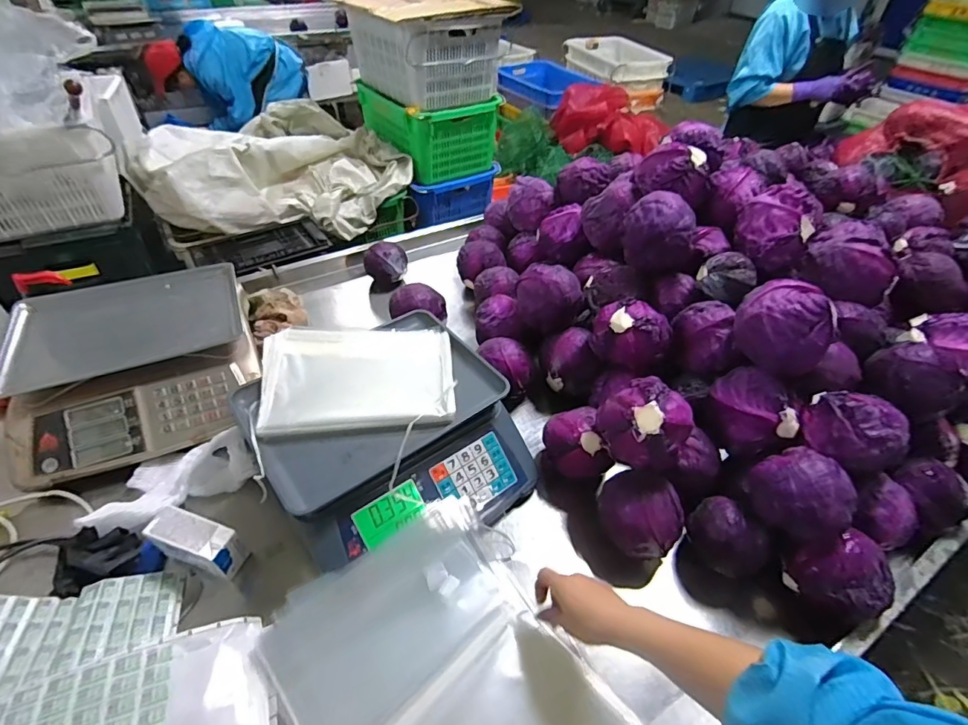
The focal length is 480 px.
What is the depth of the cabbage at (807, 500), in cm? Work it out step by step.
Endpoints: (744, 491), (856, 491)
Actual size ≈ 13.8 cm
Size in pixels = 856 - 744 = 112 px
Distance from the camera = focal length · actual size / size in pixels = 480 · 13.8 / 112 = 59.1 cm
